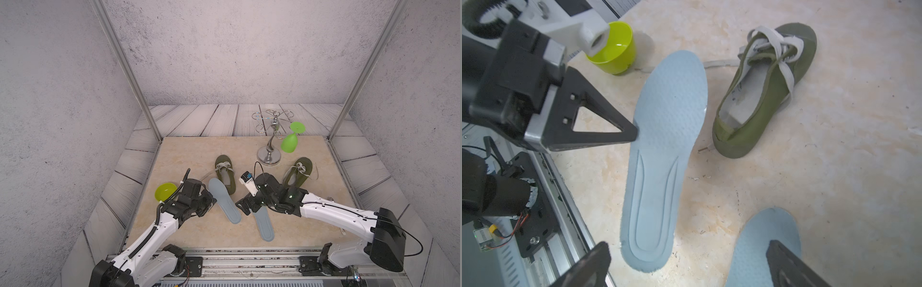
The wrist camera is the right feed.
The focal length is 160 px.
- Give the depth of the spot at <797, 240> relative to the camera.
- About 21.0 cm
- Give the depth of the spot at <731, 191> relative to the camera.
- About 24.8 cm
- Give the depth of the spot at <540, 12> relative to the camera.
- About 12.8 cm
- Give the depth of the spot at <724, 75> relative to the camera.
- About 31.6 cm
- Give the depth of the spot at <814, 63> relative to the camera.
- About 28.6 cm
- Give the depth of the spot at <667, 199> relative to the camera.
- About 16.1 cm
